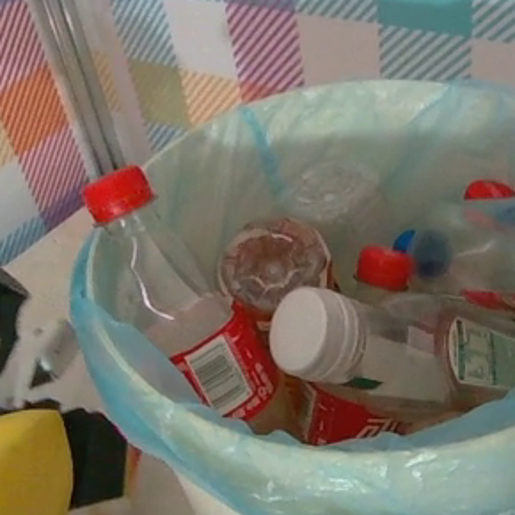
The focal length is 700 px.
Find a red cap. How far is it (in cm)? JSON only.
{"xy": [121, 192], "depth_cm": 31.7}
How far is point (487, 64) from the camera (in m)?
0.576
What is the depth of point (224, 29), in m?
0.723
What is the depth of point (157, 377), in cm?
26.3
